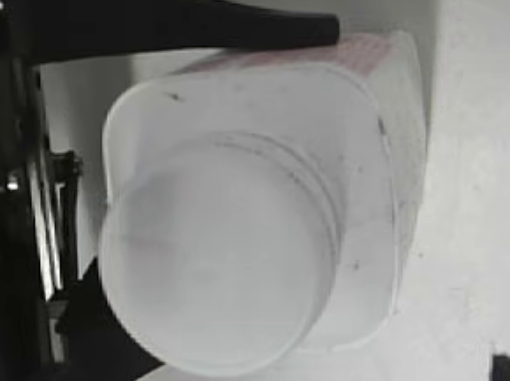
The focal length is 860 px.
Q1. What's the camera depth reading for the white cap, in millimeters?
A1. 132 mm.

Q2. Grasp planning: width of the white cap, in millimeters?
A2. 39 mm.

